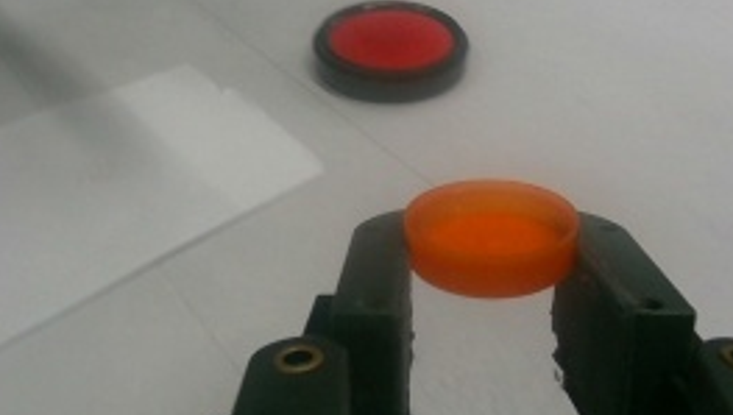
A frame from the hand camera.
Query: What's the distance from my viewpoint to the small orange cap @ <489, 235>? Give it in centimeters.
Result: Looks like 10.5 centimeters.
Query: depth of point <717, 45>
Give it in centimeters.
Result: Its depth is about 28.6 centimeters.
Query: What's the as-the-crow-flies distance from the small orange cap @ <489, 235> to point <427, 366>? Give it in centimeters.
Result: Somewhere around 7.3 centimeters.
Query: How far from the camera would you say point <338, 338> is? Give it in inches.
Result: I'd estimate 2.9 inches.
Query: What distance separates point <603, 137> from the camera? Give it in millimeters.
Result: The camera is 236 millimeters from point <603, 137>.
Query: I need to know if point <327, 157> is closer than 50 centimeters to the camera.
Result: yep
